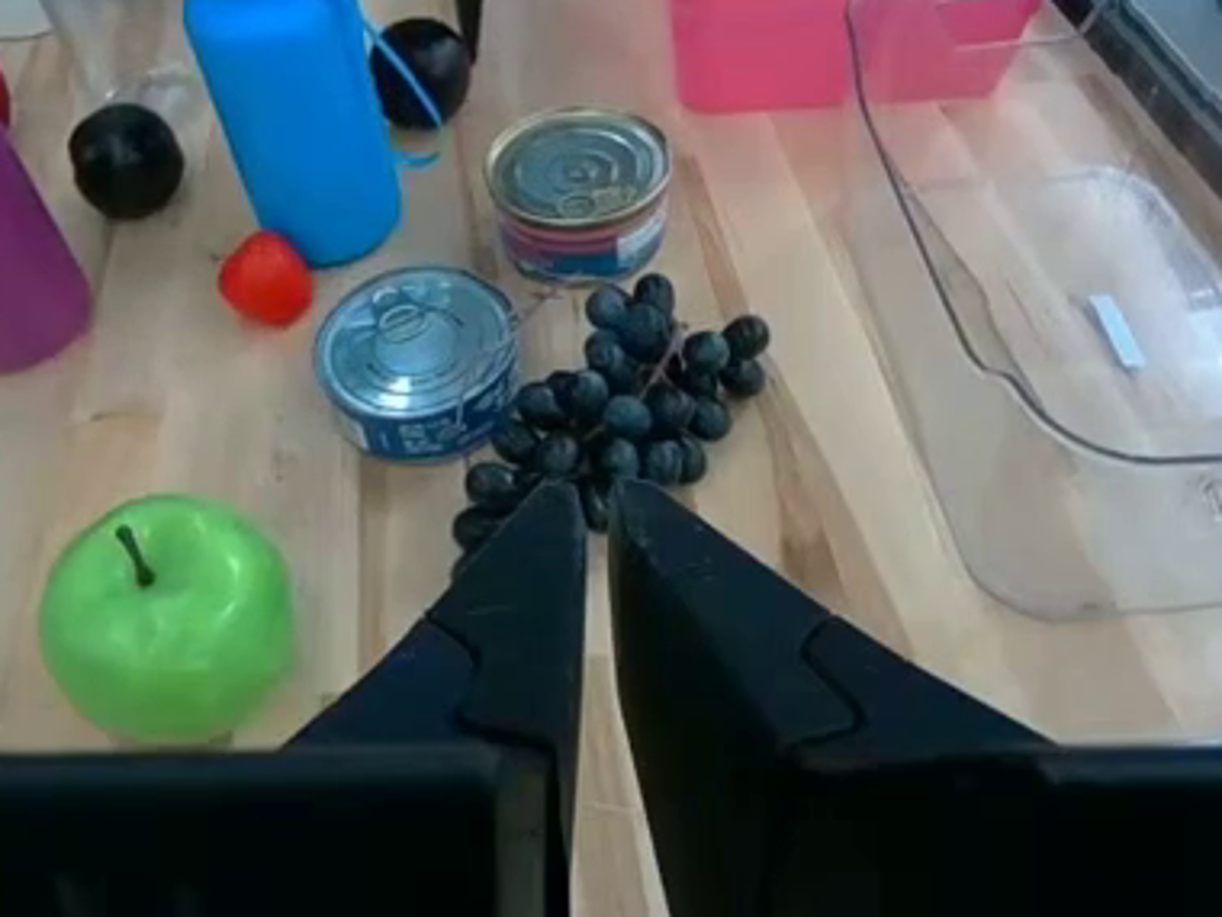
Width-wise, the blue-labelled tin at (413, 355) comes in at 8.0 centimeters.
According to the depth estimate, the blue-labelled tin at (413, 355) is 42.8 centimeters from the camera.
